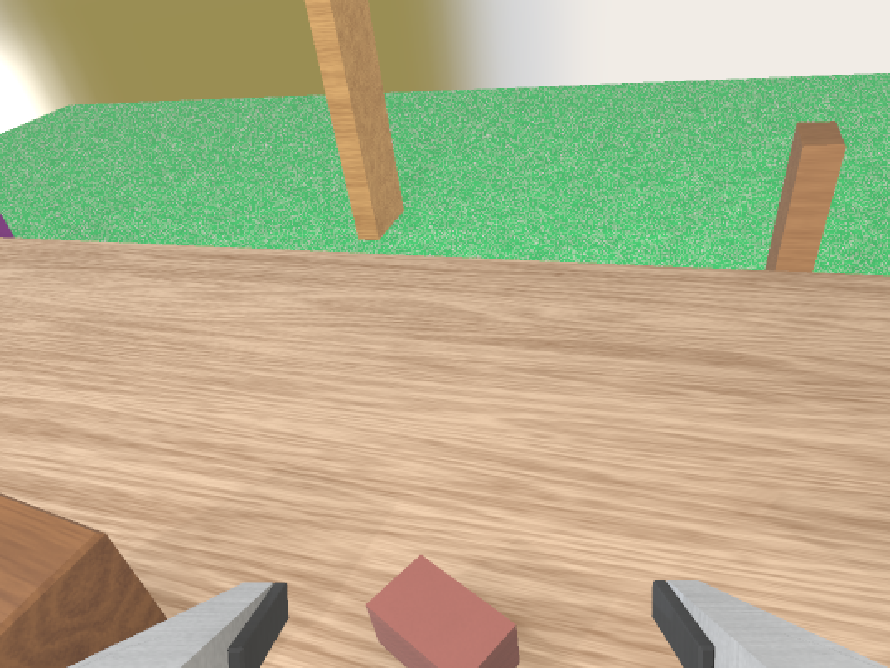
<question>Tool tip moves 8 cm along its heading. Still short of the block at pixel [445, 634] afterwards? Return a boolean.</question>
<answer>False</answer>
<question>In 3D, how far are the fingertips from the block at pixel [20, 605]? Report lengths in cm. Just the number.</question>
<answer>12.2</answer>
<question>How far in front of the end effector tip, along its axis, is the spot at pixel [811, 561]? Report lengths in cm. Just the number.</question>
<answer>8.8</answer>
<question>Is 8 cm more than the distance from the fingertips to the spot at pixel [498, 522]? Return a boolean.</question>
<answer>False</answer>
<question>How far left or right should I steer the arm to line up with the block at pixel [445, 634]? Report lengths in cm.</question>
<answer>left 0.6</answer>
